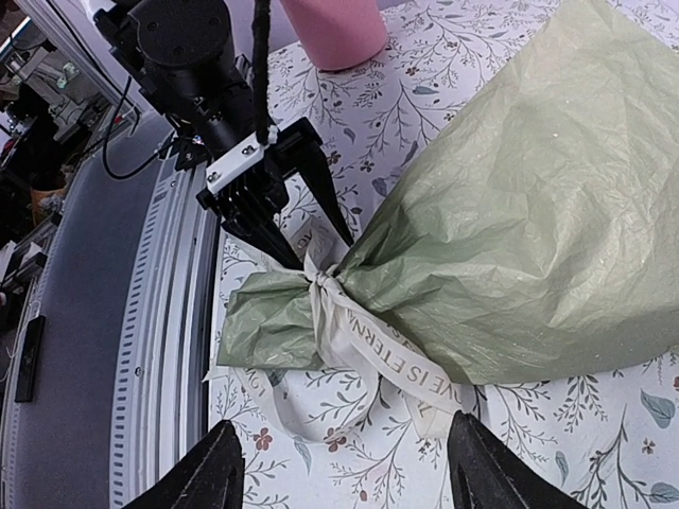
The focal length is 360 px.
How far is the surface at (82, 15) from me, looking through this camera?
48.6 centimetres
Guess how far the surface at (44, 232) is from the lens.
66.4 centimetres
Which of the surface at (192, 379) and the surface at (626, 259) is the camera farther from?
The surface at (192, 379)
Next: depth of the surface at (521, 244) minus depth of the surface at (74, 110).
-85.3 centimetres
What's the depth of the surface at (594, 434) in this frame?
17.5 centimetres
